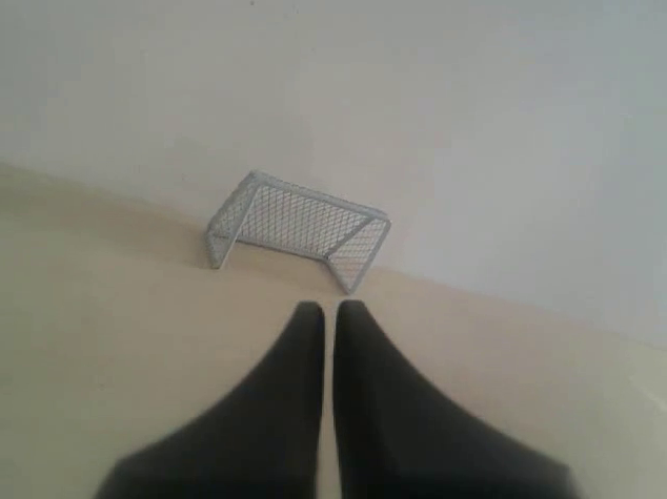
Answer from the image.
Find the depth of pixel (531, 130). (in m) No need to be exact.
0.75
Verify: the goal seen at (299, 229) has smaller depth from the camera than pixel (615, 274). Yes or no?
yes
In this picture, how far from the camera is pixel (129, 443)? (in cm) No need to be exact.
36
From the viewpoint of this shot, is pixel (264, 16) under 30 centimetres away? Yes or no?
no
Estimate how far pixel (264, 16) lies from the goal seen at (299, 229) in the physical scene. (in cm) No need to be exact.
28
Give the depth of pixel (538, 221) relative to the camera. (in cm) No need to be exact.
86
